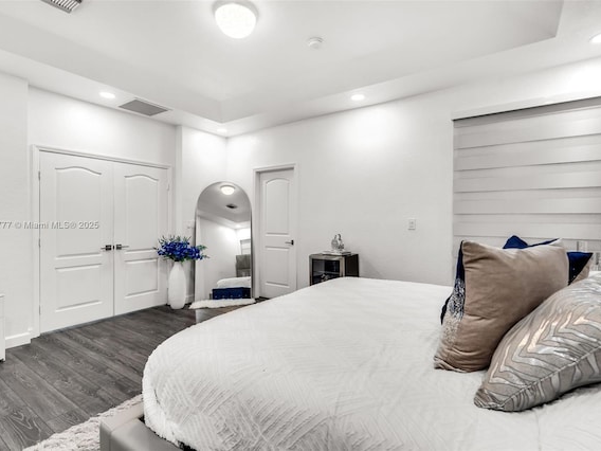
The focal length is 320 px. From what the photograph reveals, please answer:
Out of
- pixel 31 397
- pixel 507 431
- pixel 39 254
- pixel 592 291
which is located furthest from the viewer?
pixel 39 254

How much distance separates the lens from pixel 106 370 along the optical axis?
2534mm

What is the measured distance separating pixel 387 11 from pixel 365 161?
1.59 meters

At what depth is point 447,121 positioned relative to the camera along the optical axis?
3271mm

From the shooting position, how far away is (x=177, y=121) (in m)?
4.36

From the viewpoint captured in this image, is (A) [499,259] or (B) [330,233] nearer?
(A) [499,259]

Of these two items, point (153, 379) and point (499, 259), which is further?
point (153, 379)

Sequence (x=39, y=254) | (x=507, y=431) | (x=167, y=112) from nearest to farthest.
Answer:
(x=507, y=431), (x=39, y=254), (x=167, y=112)

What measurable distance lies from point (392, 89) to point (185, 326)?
338cm

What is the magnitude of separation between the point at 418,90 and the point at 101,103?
356 centimetres

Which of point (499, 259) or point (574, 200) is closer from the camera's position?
point (499, 259)

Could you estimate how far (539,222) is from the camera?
2.82 m

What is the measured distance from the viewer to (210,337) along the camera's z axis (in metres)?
1.31

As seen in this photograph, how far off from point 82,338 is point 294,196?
2868mm

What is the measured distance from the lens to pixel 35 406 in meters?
2.05

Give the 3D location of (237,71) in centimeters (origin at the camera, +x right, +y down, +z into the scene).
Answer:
(-68, -166, 348)

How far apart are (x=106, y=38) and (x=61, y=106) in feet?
3.67

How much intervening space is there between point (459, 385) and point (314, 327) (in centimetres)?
66

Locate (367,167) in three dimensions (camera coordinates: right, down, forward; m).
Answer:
(0.79, -0.68, 3.78)

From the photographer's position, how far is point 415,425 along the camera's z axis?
0.78 meters

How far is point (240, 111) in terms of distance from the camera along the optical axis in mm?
4225

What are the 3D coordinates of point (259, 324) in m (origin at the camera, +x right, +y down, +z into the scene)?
(-0.19, 0.45, 1.48)

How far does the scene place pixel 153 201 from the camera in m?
4.38
